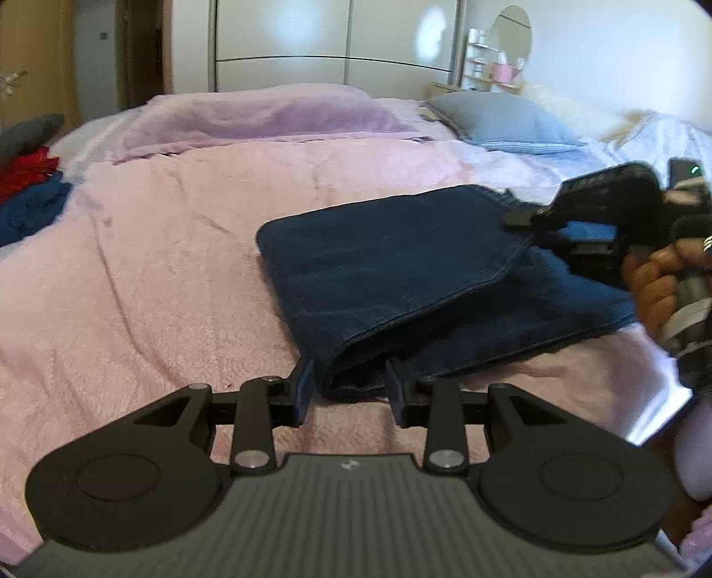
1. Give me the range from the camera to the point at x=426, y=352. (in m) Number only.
0.196
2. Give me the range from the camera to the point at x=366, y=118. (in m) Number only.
0.757
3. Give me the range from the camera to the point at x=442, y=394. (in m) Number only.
0.091
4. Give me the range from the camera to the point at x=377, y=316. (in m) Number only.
0.183
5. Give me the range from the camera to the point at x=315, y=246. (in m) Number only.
0.253
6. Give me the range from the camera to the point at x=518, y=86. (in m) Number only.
1.493
